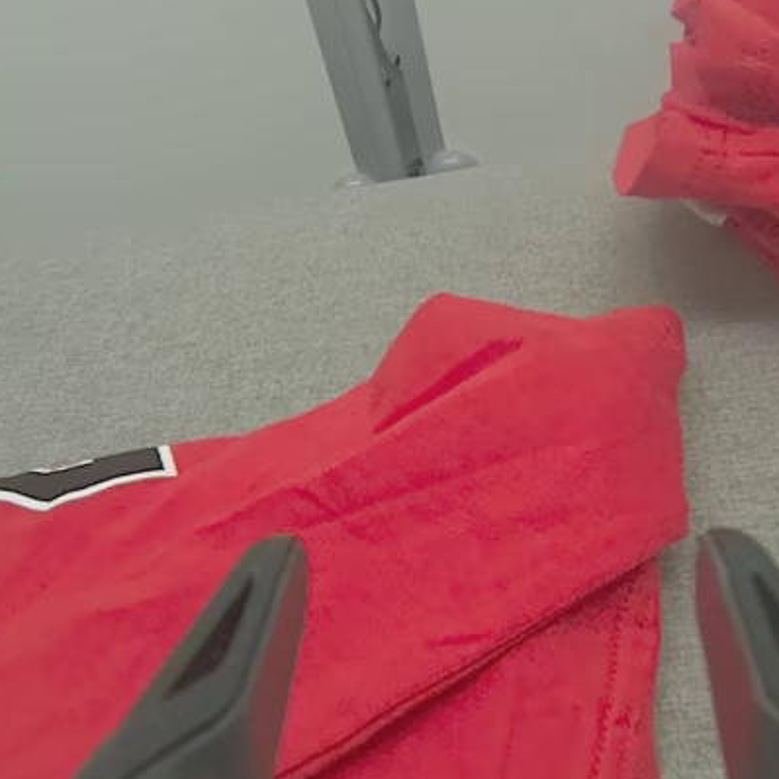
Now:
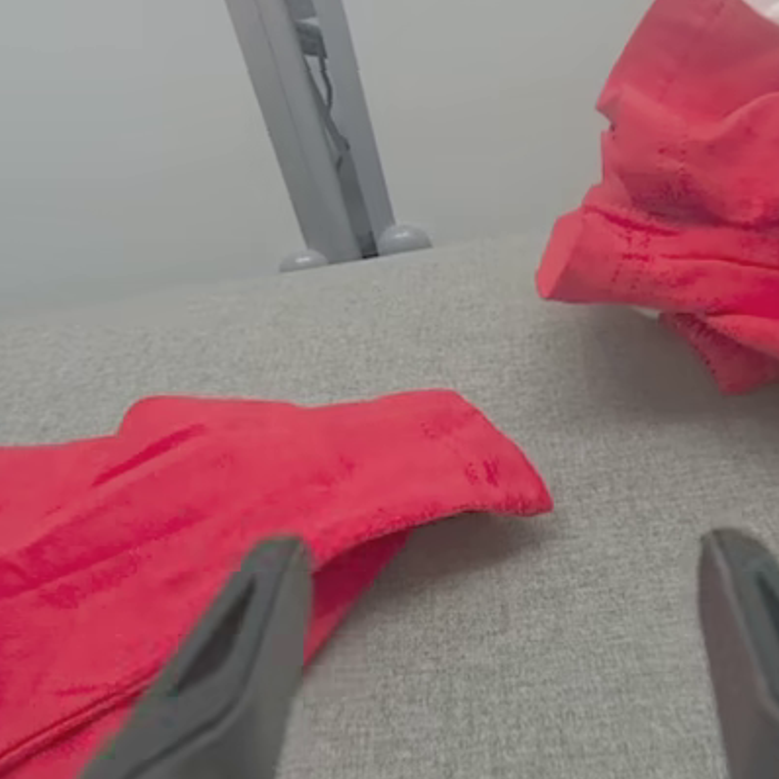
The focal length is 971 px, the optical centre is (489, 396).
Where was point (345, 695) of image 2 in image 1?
hidden
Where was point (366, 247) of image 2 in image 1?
[414, 165]
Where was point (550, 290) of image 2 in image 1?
[630, 186]
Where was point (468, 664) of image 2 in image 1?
hidden
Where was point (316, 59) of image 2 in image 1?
out of view
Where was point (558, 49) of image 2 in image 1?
out of view
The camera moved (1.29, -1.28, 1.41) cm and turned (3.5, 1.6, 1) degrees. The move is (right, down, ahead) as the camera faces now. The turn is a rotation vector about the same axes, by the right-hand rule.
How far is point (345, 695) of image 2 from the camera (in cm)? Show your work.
In image 1: hidden, so can't triangulate
Depth by eye ~ 20.5 cm
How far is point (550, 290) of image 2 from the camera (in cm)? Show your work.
In image 1: (630, 186)
Lens distortion: small
Corrected for the turn = (630, 186) rotated by (-3.5, -1.6, -1) degrees = (598, 246)
Parallax in x = 598 - 550 = 48 px
Pixels from centre = 598 - 489 = 109 px
Depth = (focal length * move right - pixels from centre * move ahead) / parallax = (971 * 1.29 - 109 * 1.41) / 48 = (1252.59 - 153.69) / 48 = 1098.9 / 48 = 22.9 cm
